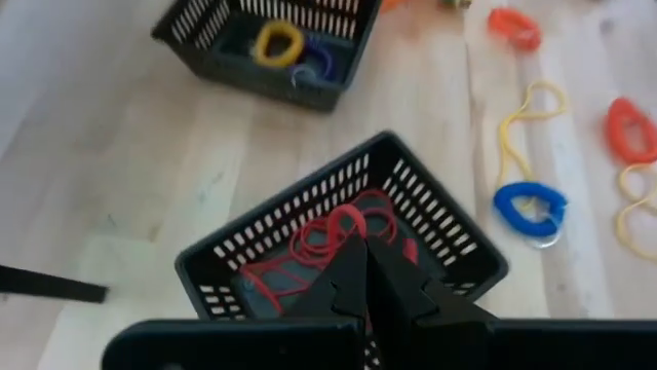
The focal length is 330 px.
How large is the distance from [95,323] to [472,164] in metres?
0.306

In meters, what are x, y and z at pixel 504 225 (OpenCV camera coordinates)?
(0.136, 0.029, 0.259)

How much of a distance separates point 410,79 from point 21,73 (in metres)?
0.355

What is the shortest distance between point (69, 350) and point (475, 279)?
266mm

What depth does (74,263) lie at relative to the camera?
238 millimetres

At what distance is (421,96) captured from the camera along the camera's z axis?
305mm

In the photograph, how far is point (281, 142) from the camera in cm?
28.1

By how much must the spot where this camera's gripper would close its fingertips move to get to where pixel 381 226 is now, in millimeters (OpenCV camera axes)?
(28, 10, 141)

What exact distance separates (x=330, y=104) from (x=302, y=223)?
10.1 cm

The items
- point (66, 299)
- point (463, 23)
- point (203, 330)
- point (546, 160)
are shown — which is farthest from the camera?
point (463, 23)

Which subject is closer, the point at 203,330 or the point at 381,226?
the point at 203,330

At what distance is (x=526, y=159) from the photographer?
0.282 meters

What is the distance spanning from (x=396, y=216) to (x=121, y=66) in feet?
0.933

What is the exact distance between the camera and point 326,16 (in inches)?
12.22

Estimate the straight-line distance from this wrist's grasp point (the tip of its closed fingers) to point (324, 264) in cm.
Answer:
13.2

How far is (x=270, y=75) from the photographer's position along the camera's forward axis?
10.11 inches

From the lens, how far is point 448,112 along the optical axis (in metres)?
0.298

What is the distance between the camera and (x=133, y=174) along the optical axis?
265 mm

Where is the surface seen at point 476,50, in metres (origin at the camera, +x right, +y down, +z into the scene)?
(0.145, -0.136, 0.328)

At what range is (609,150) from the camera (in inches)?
11.36

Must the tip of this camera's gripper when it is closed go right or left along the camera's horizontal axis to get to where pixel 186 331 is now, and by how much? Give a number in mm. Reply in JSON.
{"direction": "left", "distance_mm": 26}

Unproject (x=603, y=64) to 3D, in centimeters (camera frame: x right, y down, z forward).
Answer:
(27.1, -12.3, 32.8)

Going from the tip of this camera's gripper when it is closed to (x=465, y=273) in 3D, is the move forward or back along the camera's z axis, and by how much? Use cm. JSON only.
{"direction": "forward", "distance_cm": 10.2}

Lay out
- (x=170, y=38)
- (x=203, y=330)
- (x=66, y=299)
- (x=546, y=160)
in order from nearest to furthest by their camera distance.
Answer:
(x=203, y=330)
(x=66, y=299)
(x=170, y=38)
(x=546, y=160)

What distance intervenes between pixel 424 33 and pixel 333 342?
1.177 feet

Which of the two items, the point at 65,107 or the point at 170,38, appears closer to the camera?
the point at 170,38

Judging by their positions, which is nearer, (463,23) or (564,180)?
(564,180)
